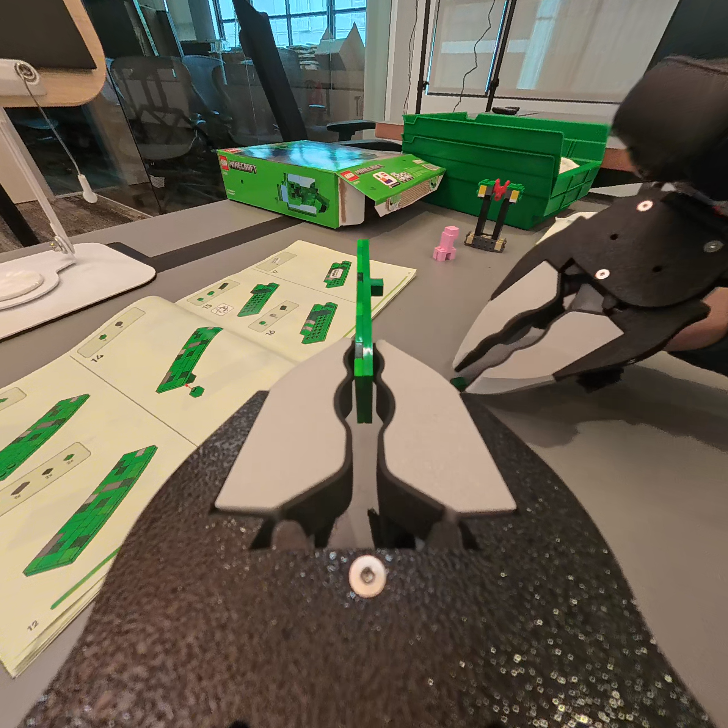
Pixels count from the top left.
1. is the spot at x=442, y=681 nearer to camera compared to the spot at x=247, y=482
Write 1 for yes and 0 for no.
1
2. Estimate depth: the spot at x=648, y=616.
13.4 cm
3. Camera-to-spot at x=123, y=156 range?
283.6 cm
